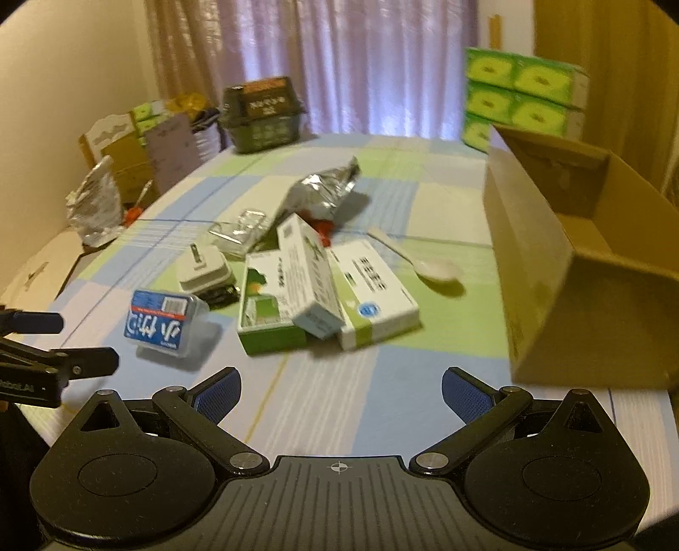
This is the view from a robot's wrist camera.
- How far is pixel x=370, y=384 from where the picture was taken? Measure in inches.
- 9.4 inches.
- How far is pixel x=373, y=360 from where the picture was taken? Measure in inches.
- 10.1 inches.
- How far is pixel x=292, y=62 from where the picture was taken? Measure in inches.
- 48.5 inches.
- How far is pixel x=355, y=111 from where the picture was taken? Measure in inches.
- 56.0 inches.
- How far is pixel x=388, y=316 from where the picture was taken? Measure in inches.
- 10.1 inches.
